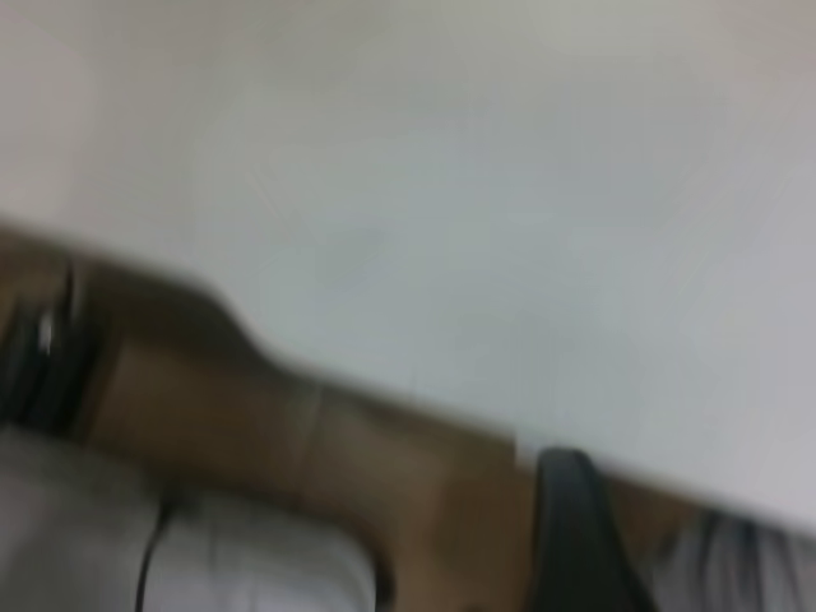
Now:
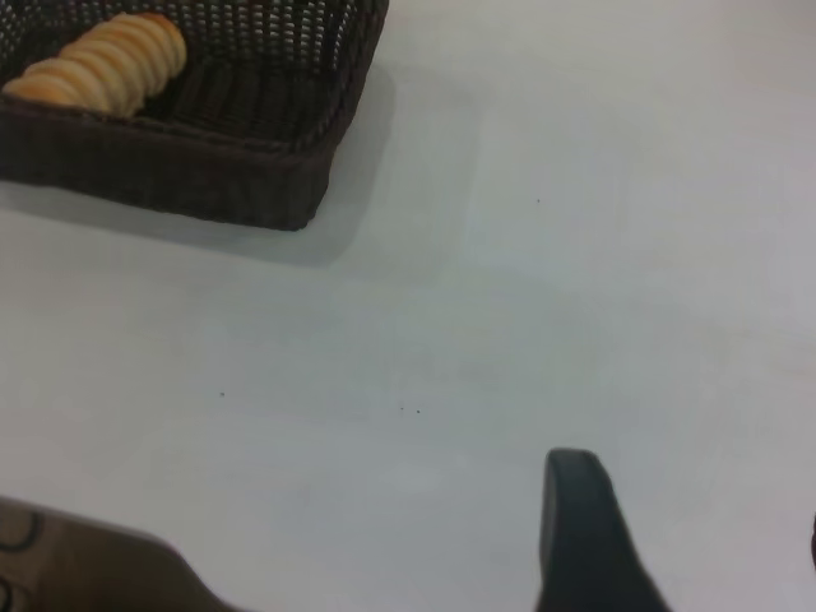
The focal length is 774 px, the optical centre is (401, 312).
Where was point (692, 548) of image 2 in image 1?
[770, 340]
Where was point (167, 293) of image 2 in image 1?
[202, 22]
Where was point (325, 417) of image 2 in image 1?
[382, 181]
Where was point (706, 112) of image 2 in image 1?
out of view
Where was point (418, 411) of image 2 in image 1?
[486, 178]
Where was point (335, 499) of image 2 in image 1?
[392, 270]
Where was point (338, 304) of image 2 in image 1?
[399, 43]
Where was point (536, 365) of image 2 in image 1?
[625, 128]
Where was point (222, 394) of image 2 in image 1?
[269, 149]
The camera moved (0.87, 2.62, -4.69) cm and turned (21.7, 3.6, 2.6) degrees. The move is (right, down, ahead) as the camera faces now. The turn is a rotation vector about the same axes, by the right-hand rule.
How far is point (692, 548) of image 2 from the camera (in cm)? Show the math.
Match in image 1: (770, 340)
Lens distortion: small
Without the rotation = (770, 340) rotated by (-21.7, -3.6, -2.6) degrees = (748, 630)
Parallax in y = 630 − 548 = 82 px
Pixels from centre = 630 − 312 = 318 px
Depth = (focal length × move down − pixels from centre × move ahead) ÷ parallax = (774 × 2.62 − 318 × (-4.69)) ÷ 82 = (2027.88 − (-1491.42)) ÷ 82 = 3519.3 ÷ 82 = 42.9 cm
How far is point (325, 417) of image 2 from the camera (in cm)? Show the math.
Match in image 1: (382, 181)
Lens distortion: small
Without the rotation = (382, 181) rotated by (-21.7, -3.6, -2.6) degrees = (333, 480)
Parallax in y = 480 − 417 = 63 px
Pixels from centre = 480 − 312 = 168 px
Depth = (focal length × move down − pixels from centre × move ahead) ÷ parallax = (774 × 2.62 − 168 × (-4.69)) ÷ 63 = (2027.88 − (-787.92)) ÷ 63 = 2815.8 ÷ 63 = 44.7 cm
